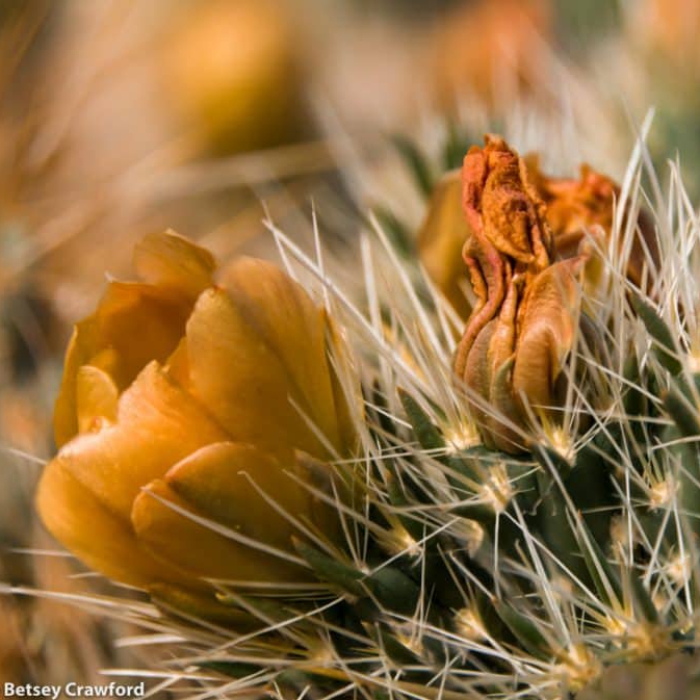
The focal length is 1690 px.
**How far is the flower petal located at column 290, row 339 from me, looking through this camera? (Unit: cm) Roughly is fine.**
Approximately 16 cm

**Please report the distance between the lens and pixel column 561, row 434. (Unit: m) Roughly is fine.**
Approximately 0.16 m

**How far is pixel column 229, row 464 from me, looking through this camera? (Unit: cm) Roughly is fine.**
Approximately 16 cm

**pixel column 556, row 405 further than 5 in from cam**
Yep

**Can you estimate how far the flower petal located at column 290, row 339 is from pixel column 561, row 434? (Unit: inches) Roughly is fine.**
Approximately 1 in

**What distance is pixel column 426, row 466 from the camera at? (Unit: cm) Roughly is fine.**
Approximately 17 cm

